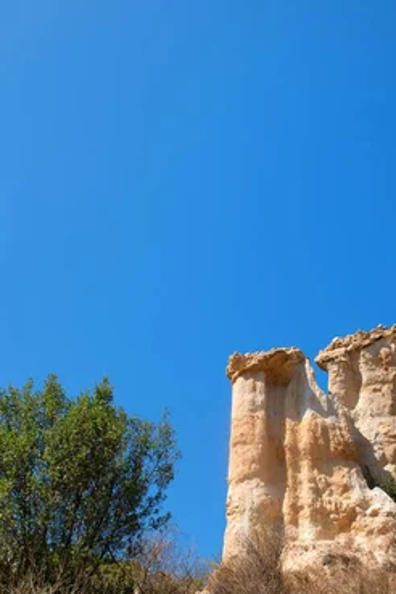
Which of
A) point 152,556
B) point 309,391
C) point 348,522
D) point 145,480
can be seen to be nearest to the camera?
point 152,556

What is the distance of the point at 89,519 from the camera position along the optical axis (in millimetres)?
11200

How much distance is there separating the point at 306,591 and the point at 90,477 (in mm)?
5313

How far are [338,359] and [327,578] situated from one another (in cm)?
1191

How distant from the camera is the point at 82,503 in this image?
11.3 meters

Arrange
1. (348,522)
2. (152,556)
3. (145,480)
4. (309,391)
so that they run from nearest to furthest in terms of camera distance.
(152,556), (145,480), (348,522), (309,391)

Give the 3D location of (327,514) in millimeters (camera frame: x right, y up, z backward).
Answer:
(3826, -6439, -19238)

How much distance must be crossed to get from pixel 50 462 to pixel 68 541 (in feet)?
4.43

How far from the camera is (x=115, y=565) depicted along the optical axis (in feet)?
35.8

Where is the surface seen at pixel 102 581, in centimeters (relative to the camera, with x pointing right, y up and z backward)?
(-152, -452, -1017)

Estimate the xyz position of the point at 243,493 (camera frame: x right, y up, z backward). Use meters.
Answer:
(1.47, -6.30, -20.85)

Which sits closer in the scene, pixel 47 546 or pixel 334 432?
pixel 47 546

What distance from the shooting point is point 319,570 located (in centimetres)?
1625

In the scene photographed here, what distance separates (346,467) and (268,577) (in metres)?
7.57

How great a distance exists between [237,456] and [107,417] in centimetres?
1066

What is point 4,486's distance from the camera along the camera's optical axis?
10636 millimetres

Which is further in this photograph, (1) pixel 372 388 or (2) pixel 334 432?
(1) pixel 372 388

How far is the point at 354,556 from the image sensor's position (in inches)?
680

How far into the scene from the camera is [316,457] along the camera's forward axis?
2049 cm

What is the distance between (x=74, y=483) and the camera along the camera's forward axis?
11155 millimetres

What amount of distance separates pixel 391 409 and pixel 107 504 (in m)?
15.3

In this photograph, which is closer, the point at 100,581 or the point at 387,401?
the point at 100,581

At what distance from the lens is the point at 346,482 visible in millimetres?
19610
